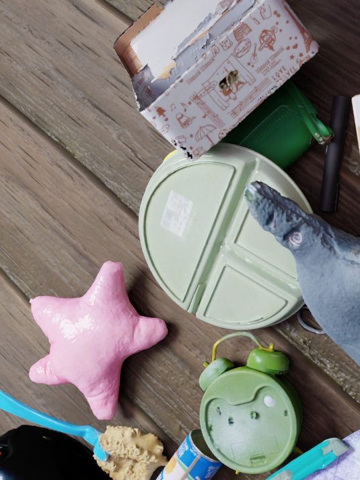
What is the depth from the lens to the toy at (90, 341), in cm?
78.2
